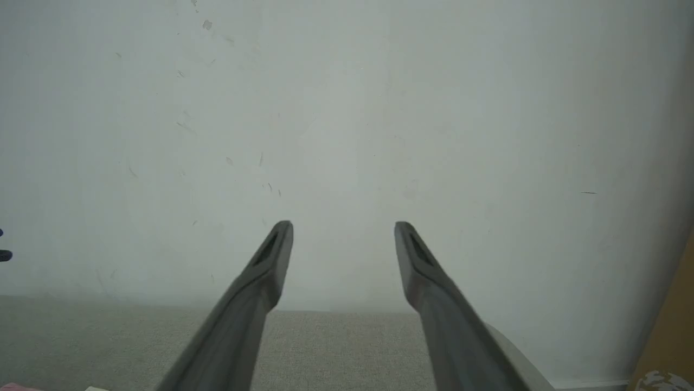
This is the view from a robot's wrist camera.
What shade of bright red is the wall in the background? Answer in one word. White
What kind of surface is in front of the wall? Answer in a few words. A plain grey, fabric-like surface
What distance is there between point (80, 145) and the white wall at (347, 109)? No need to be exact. approx 21 in
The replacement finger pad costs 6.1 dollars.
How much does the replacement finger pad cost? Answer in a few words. 6.1 dollars
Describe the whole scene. Two dark gripper fingers reach up from the bottom of the view towards a plain, scuffed wall. A grey surface runs along the bottom, with a brown, cardboard-like panel at the right edge. Small parts of other things just show at the left edge and in the bottom left corner.
